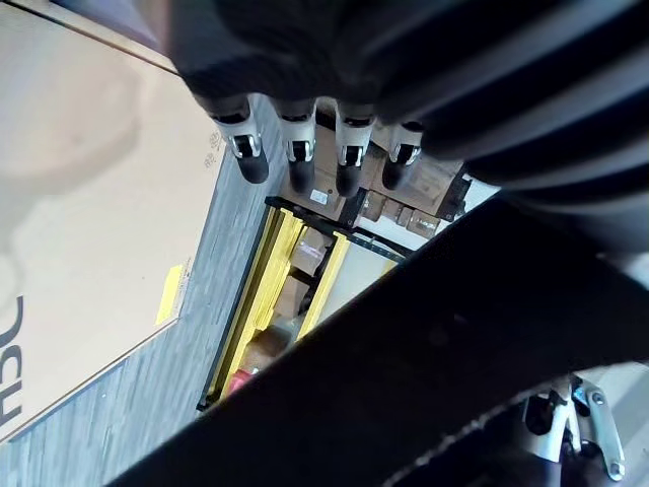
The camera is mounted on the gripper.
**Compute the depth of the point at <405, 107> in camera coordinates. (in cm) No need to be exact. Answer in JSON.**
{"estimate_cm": 7}

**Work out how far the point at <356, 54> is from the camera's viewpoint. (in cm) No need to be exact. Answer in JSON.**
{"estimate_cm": 7}

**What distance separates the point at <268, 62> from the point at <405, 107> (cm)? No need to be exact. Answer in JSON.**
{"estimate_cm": 4}

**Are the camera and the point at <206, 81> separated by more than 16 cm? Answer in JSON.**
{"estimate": false}

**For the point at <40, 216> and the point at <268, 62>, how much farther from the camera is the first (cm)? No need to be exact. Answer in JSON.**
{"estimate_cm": 15}

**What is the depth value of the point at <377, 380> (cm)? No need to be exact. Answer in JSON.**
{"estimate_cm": 9}

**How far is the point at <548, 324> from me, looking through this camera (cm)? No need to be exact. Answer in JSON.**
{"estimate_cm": 8}

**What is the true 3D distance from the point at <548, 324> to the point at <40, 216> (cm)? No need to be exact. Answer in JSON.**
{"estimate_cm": 31}

